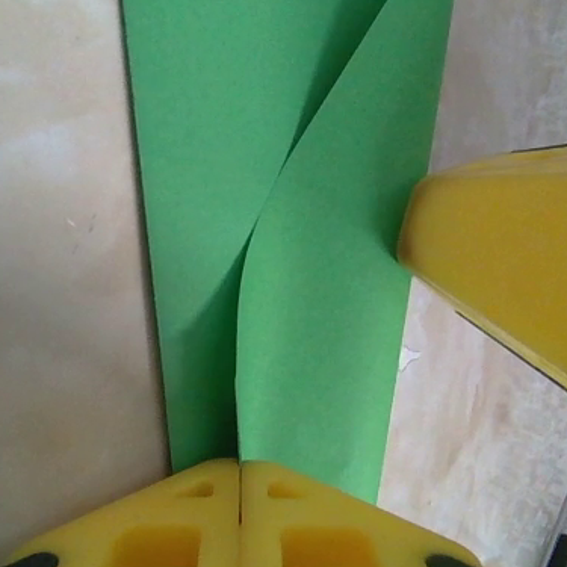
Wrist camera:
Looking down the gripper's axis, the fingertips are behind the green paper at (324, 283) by 2.4 cm.
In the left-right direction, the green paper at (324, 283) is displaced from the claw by 1.5 cm right.
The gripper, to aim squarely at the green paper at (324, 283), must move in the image up.
